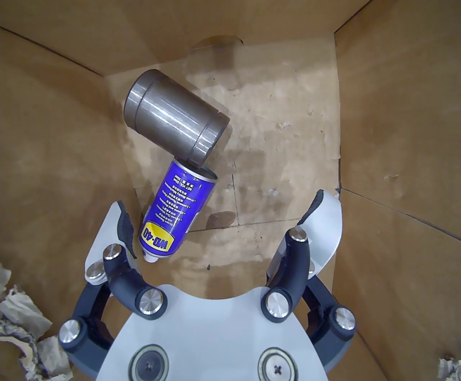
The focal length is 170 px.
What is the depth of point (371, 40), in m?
0.105
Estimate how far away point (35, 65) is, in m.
0.096
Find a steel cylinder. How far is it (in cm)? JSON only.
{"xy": [175, 119], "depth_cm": 12.1}
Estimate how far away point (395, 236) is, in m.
0.117
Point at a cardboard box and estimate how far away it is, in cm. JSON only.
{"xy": [397, 126], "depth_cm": 10.6}
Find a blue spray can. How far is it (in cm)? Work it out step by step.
Pixel: (175, 213)
Endpoints: (152, 202), (193, 222)
Span in pixels = sqrt((193 - 152)^2 + (222 - 202)^2) = 46 px
Physical span: about 3.9 cm
Distance from the camera = focal length * physical span / span in pixels = 170 * 3.9 / 46 = 14.4 cm
